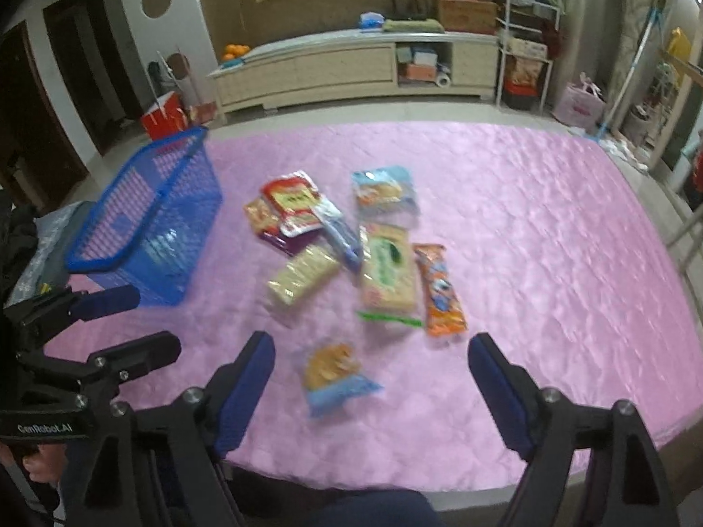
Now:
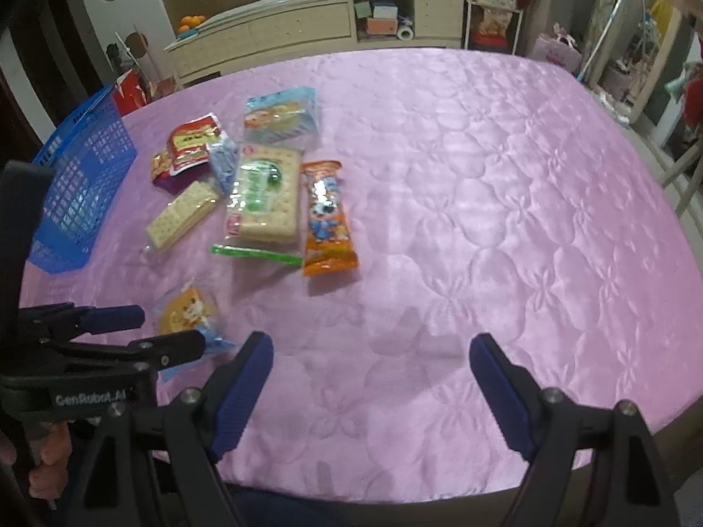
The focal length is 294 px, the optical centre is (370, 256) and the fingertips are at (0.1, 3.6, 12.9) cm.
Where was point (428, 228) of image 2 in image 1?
[507, 301]
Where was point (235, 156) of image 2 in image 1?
[354, 230]
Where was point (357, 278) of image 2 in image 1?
[464, 337]
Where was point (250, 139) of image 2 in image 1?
[365, 215]
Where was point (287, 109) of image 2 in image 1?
[392, 190]
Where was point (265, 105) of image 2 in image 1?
[371, 183]
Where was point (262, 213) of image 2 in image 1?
[392, 286]
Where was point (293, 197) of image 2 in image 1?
[410, 272]
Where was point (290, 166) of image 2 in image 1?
[403, 244]
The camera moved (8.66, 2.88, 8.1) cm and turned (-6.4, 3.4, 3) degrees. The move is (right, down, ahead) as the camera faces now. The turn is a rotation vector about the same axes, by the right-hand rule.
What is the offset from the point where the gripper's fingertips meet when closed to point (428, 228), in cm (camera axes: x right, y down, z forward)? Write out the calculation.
Match in image 1: (507, 301)
Lens distortion: too large to triangulate
Estimated depth ≈ 21.5 cm
Right of the camera = (x - centre x) × depth / focal length = (428 - 370) × 21.5 / 294 = 4.2 cm
Down from the camera = (y - centre y) × depth / focal length = (228 - 256) × 21.5 / 294 = -2.0 cm
From the fingertips = (right, down, depth) - fingertips = (4.2, -2.0, 21.5) - (0.1, 3.6, 12.9) = (4.1, -5.6, 8.6) cm
Between the fingers? no
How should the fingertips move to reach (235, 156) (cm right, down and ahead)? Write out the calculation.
Match in image 1: (354, 230)
Lens distortion: too large to triangulate
Estimated depth ≈ 25.4 cm
Right of the camera ≈ -13.3 cm
Down from the camera ≈ -9.8 cm
From the fingertips = (right, down, depth) - fingertips = (-13.3, -9.8, 25.4) - (0.1, 3.6, 12.9) = (-13.4, -13.4, 12.5) cm
Between the fingers? no
